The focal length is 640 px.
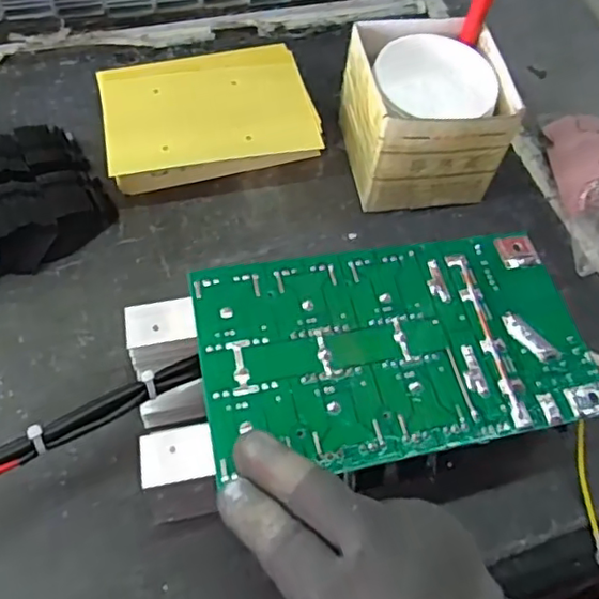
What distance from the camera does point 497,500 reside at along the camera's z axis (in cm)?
42.2

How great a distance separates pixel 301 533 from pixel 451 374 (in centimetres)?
12.8

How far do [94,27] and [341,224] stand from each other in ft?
1.102

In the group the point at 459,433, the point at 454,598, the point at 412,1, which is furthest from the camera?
the point at 412,1

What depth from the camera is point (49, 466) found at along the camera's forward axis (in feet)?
1.370

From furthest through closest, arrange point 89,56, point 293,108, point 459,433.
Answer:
point 89,56 > point 293,108 > point 459,433

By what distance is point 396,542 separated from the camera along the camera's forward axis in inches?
11.70

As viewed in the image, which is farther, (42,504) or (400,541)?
(42,504)

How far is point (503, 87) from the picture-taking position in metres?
0.468

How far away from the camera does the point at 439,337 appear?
0.384 metres

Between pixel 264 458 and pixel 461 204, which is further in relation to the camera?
pixel 461 204

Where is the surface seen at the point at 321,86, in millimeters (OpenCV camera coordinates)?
(22, -212, 605)

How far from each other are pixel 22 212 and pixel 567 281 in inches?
16.42

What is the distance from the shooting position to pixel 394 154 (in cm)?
46.2

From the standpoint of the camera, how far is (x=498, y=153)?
0.480m

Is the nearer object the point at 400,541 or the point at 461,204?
the point at 400,541

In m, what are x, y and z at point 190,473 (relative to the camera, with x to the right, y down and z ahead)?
(-0.053, 0.083, 0.341)

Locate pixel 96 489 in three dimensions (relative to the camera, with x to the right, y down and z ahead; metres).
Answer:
(-0.120, 0.109, 0.414)

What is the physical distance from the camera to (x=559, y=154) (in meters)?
0.567

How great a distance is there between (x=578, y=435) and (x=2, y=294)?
15.83 inches

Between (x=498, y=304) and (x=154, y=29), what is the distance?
17.42 inches

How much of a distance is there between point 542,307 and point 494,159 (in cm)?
14.0

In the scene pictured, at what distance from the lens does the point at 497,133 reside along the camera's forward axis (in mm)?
455
